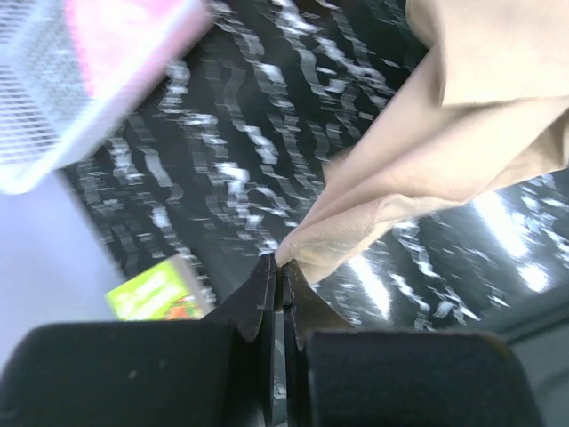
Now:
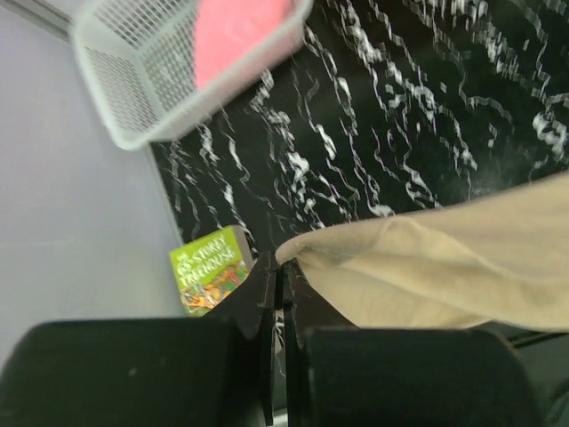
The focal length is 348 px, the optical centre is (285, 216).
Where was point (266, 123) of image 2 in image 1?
[183, 129]
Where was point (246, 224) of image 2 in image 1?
[190, 248]
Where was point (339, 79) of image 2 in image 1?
[260, 65]
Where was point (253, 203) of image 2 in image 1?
[190, 224]
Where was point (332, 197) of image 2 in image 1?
[276, 210]
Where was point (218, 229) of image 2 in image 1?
[156, 260]
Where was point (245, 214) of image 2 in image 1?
[186, 237]
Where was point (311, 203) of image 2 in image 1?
[257, 218]
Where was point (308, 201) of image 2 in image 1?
[252, 216]
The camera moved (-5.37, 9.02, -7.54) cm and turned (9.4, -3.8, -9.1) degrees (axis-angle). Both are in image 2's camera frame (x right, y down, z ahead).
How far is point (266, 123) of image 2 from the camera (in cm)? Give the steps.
Match in image 1: (183, 129)
Lens distortion: small
With the camera's turn undone = (183, 129) rotated by (-9.4, 3.8, 9.1) degrees = (220, 176)
Shift in y = 176 - 123 = 53 px
Pixels from centre = 176 - 216 = -40 px
Depth = (focal length * move down - pixels from centre * move ahead) / shift = (348 * 9.02 - (-40) * (-7.54)) / 53 = (3138.96 - 301.6) / 53 = 2837.36 / 53 = 53.5 cm
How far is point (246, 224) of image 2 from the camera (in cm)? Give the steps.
Match in image 1: (190, 248)
Lens distortion: small
With the camera's turn undone = (190, 248) rotated by (-9.4, 3.8, 9.1) degrees = (204, 292)
Shift in y = 292 - 224 = 68 px
Pixels from centre = 292 - 216 = 76 px
Depth = (focal length * move down - pixels from centre * move ahead) / shift = (348 * 9.02 - 76 * (-7.54)) / 68 = (3138.96 - (-573.04)) / 68 = 3712 / 68 = 54.6 cm
